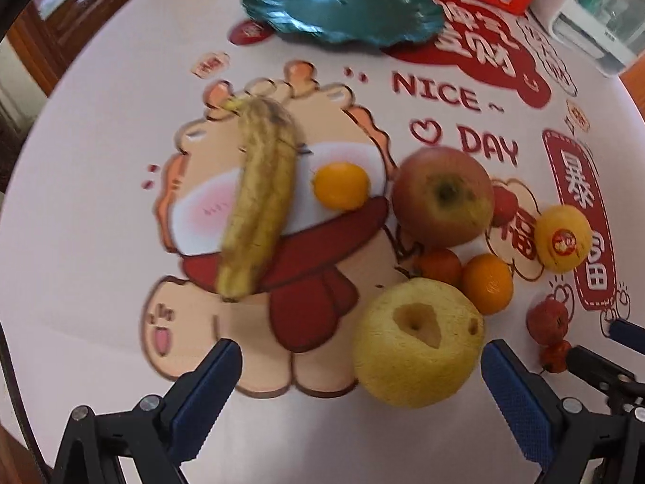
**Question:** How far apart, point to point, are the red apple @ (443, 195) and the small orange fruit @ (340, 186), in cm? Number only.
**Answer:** 6.1

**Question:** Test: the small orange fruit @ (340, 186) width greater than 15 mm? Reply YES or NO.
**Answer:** YES

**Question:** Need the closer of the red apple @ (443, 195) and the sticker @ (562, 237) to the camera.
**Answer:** red apple

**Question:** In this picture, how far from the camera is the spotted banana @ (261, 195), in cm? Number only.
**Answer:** 15.3

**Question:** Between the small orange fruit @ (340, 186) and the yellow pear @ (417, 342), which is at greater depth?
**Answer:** small orange fruit

